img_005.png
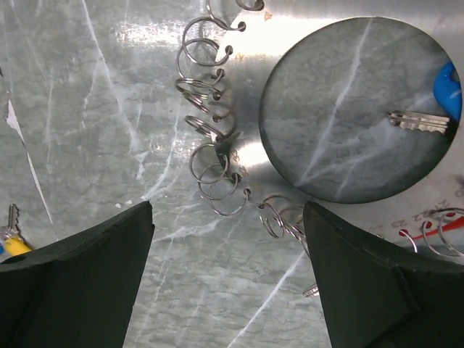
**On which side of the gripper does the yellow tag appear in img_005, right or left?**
left

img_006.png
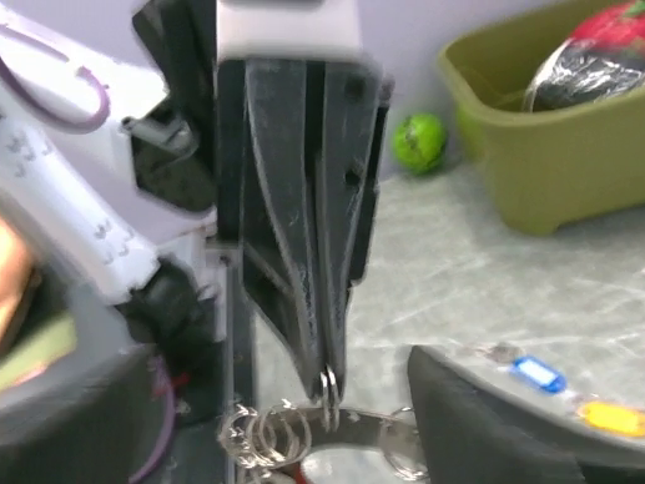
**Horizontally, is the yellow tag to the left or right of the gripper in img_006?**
right

